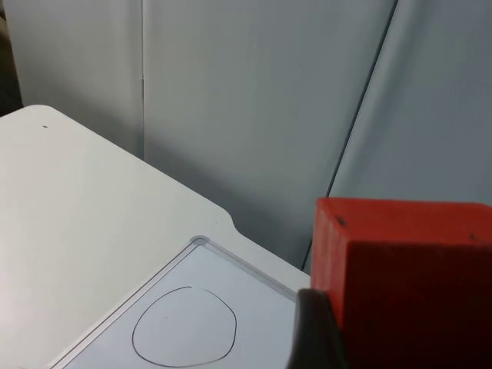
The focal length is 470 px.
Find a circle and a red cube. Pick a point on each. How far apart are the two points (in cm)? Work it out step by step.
Circle: pixel (183, 328), depth: about 62.3 cm
Red cube: pixel (403, 280), depth: about 9.6 cm
Offset across the image: about 19.4 cm
Depth offset = 62.3 - 9.6 = 52.7 cm
Total distance = sqrt(offset across the image^2 + depth offset^2) = sqrt(19.4^2 + 52.7^2) = 56.2 cm
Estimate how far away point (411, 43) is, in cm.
53.6
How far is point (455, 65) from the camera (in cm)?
52.1
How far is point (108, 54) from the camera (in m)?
0.863
